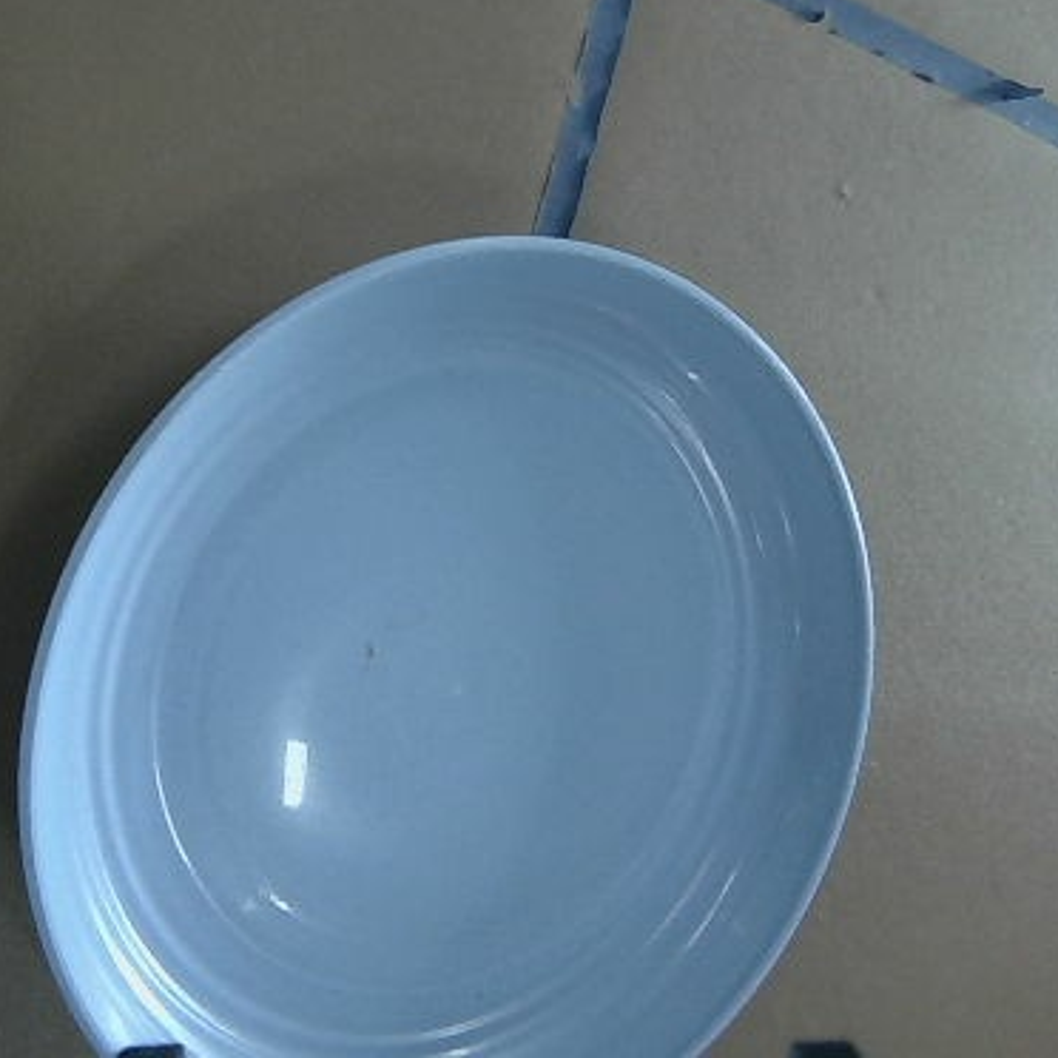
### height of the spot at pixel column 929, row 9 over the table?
Its height is 0.0 inches.

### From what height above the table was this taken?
The camera is at 10.1 inches.

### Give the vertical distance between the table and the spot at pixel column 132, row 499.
Its height is 0.9 inches.

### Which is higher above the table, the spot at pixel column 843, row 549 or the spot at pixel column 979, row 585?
The spot at pixel column 843, row 549 is higher.

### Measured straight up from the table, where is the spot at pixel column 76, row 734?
It's 0.6 inches up.

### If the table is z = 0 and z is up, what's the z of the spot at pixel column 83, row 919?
It's 0.8 inches up.

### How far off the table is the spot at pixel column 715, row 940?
Its height is 0.7 inches.

